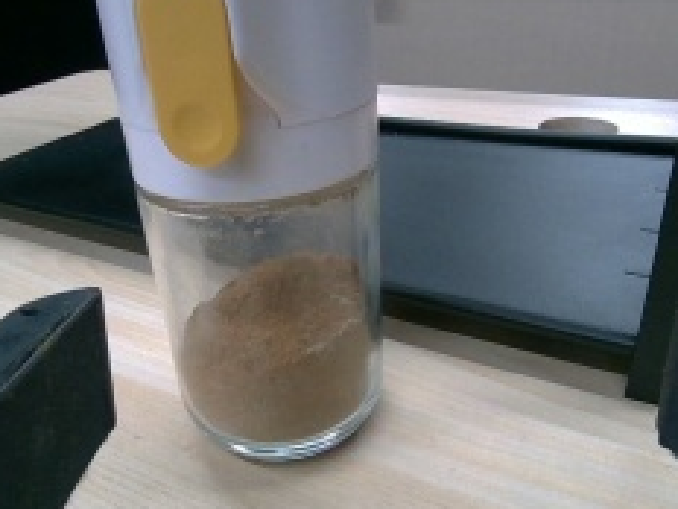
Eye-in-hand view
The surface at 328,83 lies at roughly 15.1 cm from the camera.
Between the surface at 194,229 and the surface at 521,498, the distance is 12.2 cm.
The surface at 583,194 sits 35.4 cm from the camera.
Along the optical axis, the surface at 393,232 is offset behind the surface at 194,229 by 17.4 cm.
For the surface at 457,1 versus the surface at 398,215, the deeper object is the surface at 457,1.
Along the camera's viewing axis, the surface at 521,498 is 18.6 cm out.
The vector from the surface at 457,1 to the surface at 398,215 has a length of 136.8 cm.
